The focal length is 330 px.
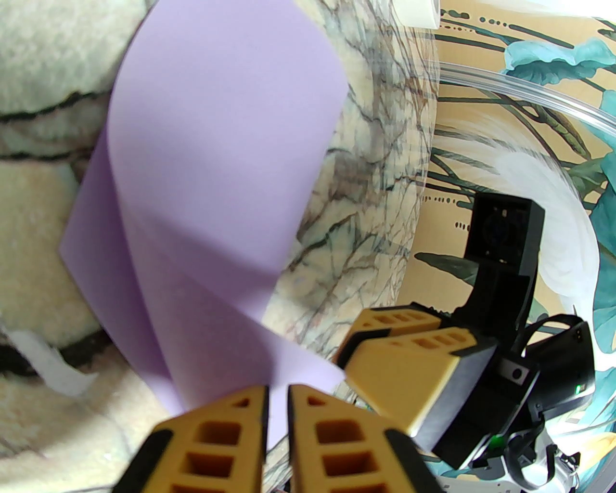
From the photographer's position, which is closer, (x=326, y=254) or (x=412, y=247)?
(x=326, y=254)

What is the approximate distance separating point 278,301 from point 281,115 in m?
0.086

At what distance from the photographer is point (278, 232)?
0.446ft

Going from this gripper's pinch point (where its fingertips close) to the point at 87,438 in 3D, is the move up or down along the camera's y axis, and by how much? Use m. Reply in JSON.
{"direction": "down", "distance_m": 0.017}

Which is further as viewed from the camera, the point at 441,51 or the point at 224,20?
the point at 441,51

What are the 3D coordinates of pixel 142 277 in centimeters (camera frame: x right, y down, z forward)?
(-3.5, 1.0, 7.8)

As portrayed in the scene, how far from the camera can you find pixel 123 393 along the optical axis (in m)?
0.082

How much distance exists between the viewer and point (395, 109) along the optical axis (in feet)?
0.868

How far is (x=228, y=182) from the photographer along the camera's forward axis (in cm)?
10.1

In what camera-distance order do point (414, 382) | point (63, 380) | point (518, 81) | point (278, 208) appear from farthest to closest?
point (518, 81) → point (278, 208) → point (414, 382) → point (63, 380)

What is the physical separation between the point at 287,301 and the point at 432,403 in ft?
0.296

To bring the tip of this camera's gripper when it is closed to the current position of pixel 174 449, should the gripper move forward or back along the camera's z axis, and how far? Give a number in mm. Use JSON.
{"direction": "back", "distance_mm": 38}

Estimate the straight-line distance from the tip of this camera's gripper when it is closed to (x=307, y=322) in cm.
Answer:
10.9

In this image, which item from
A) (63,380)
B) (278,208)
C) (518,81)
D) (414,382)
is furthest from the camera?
(518,81)

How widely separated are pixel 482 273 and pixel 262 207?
0.461 feet

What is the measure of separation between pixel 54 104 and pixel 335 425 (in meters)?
0.097

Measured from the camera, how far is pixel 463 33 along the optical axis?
17.39 inches

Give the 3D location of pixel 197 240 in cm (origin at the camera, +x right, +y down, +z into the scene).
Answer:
(-2.5, 0.1, 9.6)

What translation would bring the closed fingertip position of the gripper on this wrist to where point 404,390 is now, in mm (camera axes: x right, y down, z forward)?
(51, 11, 9)

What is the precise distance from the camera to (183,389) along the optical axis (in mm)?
92

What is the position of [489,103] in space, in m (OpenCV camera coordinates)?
(0.482, -0.306, 0.560)

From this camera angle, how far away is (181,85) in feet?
0.246

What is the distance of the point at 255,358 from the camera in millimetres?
87

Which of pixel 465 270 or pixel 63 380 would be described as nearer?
pixel 63 380

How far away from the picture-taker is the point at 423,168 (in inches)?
19.79

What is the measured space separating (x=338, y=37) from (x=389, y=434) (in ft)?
0.557

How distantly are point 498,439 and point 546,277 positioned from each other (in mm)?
533
